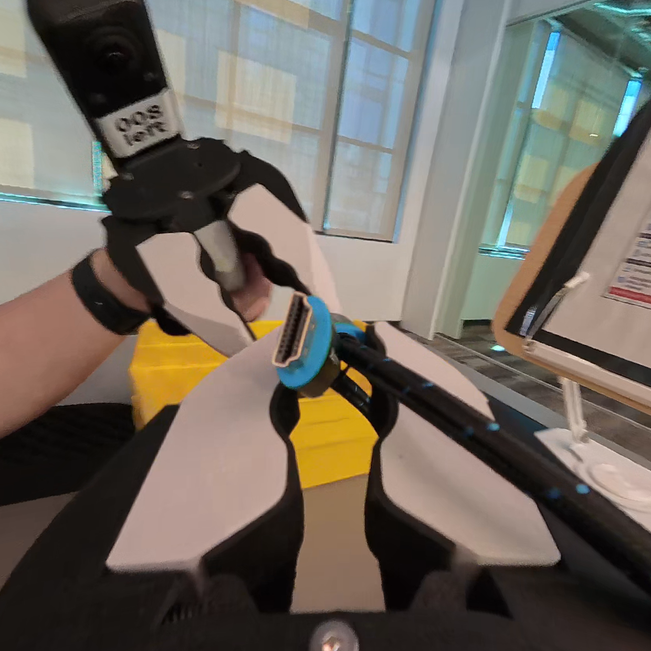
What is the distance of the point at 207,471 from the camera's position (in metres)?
0.08

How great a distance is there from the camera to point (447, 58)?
3.41m

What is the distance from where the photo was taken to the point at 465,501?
0.07 m

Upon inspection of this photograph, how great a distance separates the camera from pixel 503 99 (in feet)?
11.23

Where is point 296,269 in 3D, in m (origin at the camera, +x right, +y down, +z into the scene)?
(-0.012, -0.024, 0.197)

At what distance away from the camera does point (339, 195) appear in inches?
133.34

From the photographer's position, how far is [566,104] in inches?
169.52

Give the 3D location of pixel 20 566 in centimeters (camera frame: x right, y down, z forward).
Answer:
(-4.5, 3.6, 6.2)

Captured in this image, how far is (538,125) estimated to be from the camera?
420.7 cm

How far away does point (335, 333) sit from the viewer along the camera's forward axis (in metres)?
0.10

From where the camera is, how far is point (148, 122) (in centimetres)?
23.0

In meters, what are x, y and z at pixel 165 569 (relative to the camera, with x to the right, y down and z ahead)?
(-0.023, 0.037, 0.061)

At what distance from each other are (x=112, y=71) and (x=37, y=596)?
210 millimetres
